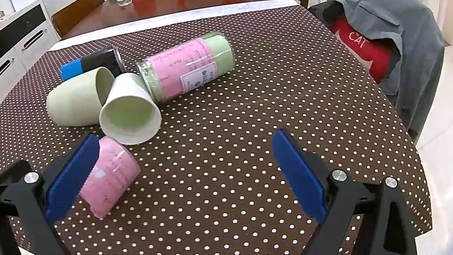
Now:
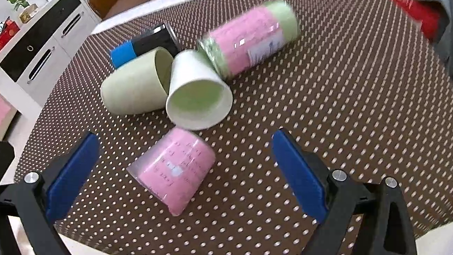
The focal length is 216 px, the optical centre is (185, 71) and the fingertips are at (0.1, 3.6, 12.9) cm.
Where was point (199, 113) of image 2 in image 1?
[130, 130]
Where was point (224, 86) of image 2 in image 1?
[154, 107]
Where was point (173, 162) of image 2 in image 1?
[98, 165]
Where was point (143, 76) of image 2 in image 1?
[84, 91]
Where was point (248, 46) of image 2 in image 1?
[181, 73]
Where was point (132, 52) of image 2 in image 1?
[80, 69]
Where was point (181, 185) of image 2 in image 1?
[103, 187]
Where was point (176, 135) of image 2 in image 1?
[104, 143]
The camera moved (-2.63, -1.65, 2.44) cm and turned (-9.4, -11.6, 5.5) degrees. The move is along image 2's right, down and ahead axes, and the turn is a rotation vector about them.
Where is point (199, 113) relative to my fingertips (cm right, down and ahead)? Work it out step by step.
Match in image 1: (130, 130)
Lens distortion: too large to triangulate
Depth ≈ 26.0 cm
Right of the camera ≈ 1.6 cm
Down from the camera ≈ 5.2 cm
From the fingertips = (right, down, depth) − fingertips = (1.6, 5.2, 26.0) − (0.1, 3.6, 12.9) = (1.5, 1.6, 13.1) cm
If I closed now, would that point be between the fingertips? no
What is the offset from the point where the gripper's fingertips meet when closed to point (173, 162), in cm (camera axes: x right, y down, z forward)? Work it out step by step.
Match in image 1: (98, 165)
Lens distortion: too large to triangulate
Depth ≈ 17.6 cm
Right of the camera ≈ -1.1 cm
Down from the camera ≈ 7.9 cm
From the fingertips = (right, down, depth) − fingertips = (-1.1, 7.9, 17.6) − (0.1, 3.6, 12.9) = (-1.2, 4.3, 4.7) cm
If I closed now, would that point be between the fingertips? no
